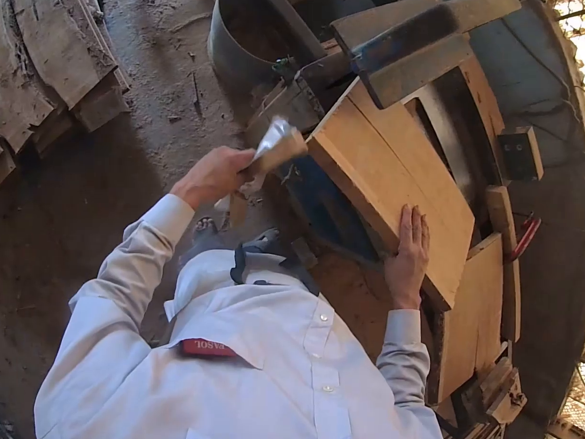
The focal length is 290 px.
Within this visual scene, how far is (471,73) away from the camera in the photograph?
758mm

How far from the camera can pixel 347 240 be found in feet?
3.382

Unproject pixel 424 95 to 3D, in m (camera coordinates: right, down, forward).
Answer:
(0.364, -0.334, 0.686)

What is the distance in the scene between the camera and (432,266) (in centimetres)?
57.0

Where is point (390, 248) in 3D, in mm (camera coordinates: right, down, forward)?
(187, 55, 533)

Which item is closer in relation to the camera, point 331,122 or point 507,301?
point 331,122

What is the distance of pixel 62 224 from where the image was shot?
3.202 feet

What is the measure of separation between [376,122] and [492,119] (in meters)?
0.627

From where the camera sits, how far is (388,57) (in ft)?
1.349

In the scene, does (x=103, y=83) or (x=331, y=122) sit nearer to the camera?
(x=331, y=122)

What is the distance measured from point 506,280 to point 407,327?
642 millimetres

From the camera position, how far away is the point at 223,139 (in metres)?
1.401

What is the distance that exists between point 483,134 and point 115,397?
96.2cm

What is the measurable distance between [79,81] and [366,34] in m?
1.113

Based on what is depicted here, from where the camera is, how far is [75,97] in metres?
0.882

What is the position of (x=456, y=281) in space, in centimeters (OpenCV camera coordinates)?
(41.5, 15.5, 63.9)

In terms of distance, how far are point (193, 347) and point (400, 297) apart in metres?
0.387

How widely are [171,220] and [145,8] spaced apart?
60.36 inches

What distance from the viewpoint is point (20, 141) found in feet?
2.707

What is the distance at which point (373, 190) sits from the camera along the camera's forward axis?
0.511 metres
